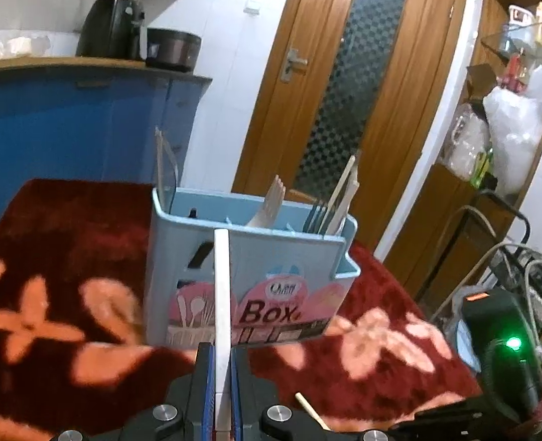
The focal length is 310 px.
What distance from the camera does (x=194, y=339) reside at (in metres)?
0.228

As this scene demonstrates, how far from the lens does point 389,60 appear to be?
131.7 centimetres

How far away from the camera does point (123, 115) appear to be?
899 mm

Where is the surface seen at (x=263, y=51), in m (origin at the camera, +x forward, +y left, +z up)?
(1.390, 0.006, 0.857)

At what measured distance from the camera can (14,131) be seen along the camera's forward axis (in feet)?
1.547

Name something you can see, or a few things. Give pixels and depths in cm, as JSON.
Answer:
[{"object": "light blue utensil box", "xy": [252, 280], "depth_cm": 21.9}, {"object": "wooden door", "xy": [342, 81], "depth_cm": 140.3}, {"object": "white flat utensil handle", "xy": [222, 290], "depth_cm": 12.4}]

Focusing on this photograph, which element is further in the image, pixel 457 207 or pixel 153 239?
pixel 457 207

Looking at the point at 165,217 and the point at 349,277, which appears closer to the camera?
the point at 165,217

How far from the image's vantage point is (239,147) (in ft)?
5.248

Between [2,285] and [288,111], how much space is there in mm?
1466

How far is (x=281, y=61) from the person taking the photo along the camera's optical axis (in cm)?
139.7

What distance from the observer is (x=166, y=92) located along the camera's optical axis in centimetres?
112.4

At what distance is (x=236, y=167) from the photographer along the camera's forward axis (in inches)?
64.57

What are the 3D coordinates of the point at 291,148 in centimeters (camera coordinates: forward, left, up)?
(156.4, -11.0, 37.0)

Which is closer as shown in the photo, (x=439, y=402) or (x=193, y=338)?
(x=193, y=338)

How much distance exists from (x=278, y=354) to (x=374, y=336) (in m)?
0.131

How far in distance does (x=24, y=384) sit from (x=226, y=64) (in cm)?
159.1

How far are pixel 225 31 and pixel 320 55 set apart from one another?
19.12 inches
